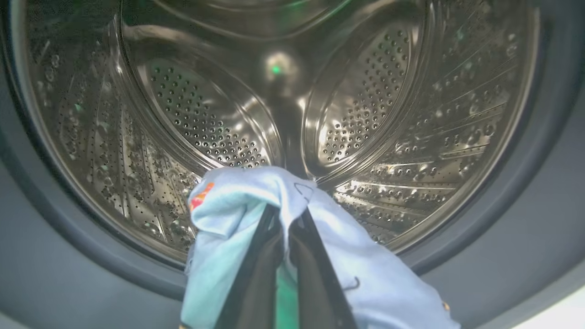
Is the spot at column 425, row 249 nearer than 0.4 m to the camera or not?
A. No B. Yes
B
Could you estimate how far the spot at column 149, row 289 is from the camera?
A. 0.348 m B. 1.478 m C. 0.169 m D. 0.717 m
C
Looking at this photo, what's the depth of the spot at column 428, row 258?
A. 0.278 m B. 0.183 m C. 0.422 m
B
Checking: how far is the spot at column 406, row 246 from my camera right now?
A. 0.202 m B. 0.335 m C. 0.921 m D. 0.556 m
A
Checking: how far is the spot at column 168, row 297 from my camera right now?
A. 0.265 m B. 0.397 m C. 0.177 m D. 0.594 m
C
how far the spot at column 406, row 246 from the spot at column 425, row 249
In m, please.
0.017 m.
